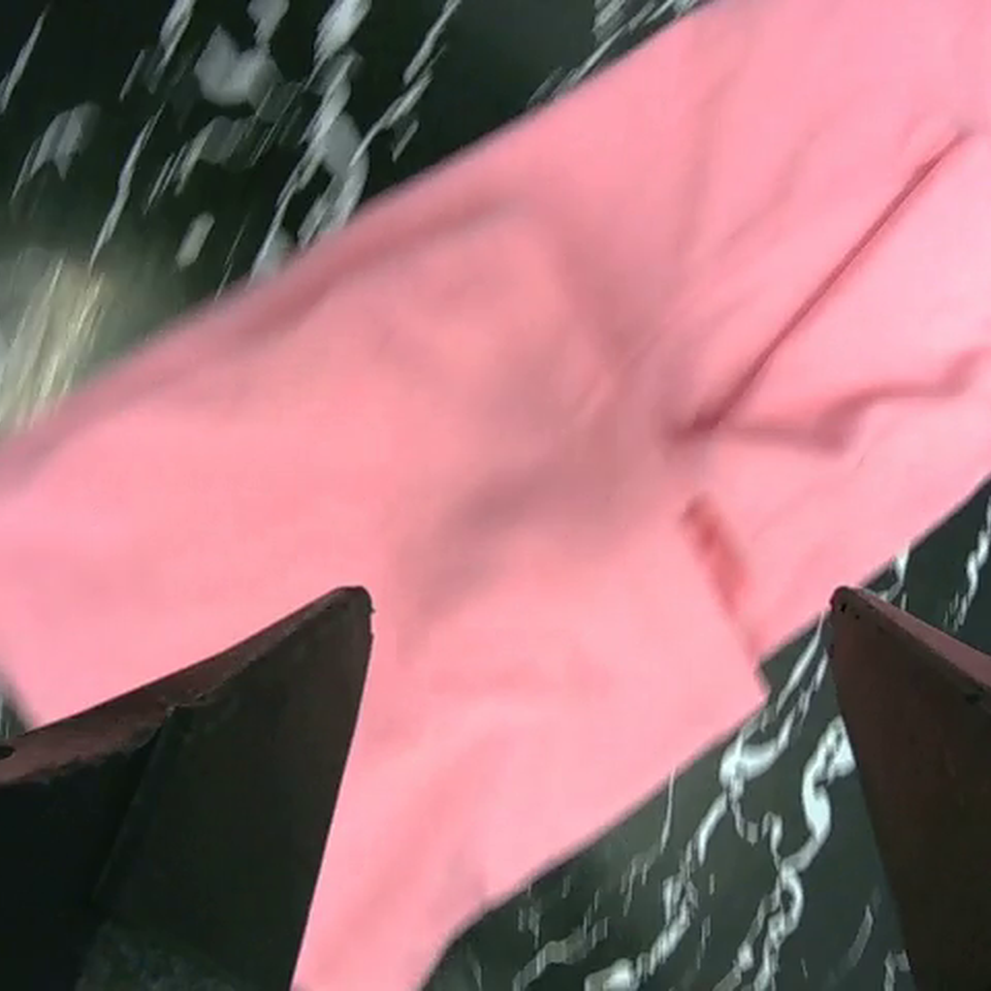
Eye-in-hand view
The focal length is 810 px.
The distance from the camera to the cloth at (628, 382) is 0.269 m.
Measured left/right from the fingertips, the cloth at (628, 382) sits 0.011 m right.
